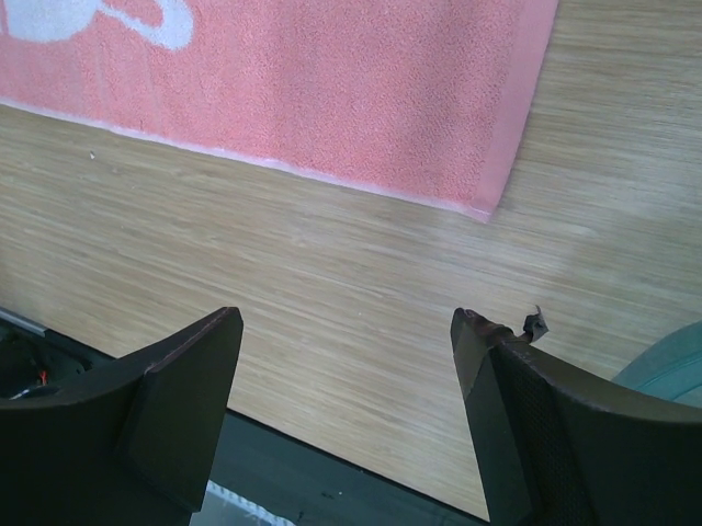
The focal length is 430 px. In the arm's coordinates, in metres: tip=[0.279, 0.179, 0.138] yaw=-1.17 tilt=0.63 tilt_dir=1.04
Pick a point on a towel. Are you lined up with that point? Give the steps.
Towel: pixel (398, 98)
Spot straight below the gripper: (431, 222)
Error right in the picture ~ -0.023 m
Error up in the picture ~ 0.069 m
Picture right, in the arm's axes = (cos(yaw), sin(yaw)) = (cos(-1.17), sin(-1.17)) = (0.390, -0.921)
Picture up, in the arm's axes = (-sin(yaw), cos(yaw)) = (0.921, 0.390)
Move = error right * picture right + error up * picture up = -0.023 * (0.390, -0.921) + 0.069 * (0.921, 0.390) = (0.055, 0.048) m
New position = tip + move = (0.279, 0.179) + (0.055, 0.048) = (0.334, 0.227) m
Length of the move = sqrt(0.055**2 + 0.048**2) = 0.073 m
Lined up (within 0.02 m)? 0.073 >= 0.02, so no
